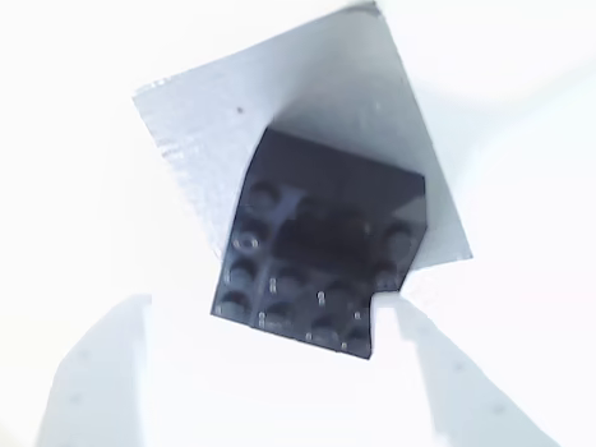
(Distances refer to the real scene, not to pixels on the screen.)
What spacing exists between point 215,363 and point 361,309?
0.187ft

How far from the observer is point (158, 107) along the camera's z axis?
134mm

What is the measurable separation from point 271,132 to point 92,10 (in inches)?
1.69

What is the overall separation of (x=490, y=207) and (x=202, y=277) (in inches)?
2.51

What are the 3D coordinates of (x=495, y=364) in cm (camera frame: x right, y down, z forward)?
(4.6, 3.4, 15.5)

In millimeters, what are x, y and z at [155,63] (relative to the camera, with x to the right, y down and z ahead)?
(-28, -30, 129)

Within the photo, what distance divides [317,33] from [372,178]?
0.028 m

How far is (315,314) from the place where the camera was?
0.122m

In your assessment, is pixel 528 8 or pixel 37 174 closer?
pixel 528 8

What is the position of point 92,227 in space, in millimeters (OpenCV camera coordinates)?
(-46, 1, 151)

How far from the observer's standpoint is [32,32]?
12.9 centimetres

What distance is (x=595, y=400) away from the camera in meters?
0.157

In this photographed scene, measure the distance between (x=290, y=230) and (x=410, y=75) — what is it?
3.5cm

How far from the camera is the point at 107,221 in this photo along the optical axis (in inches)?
5.88

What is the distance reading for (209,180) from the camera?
141 mm

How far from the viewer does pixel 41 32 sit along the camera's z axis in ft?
0.423

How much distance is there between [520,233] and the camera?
13.7 centimetres

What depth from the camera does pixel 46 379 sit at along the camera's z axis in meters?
0.181

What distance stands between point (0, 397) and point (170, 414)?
0.059 m

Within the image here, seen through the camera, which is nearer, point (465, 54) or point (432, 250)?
point (465, 54)

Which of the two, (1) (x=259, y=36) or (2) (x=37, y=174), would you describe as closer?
(1) (x=259, y=36)
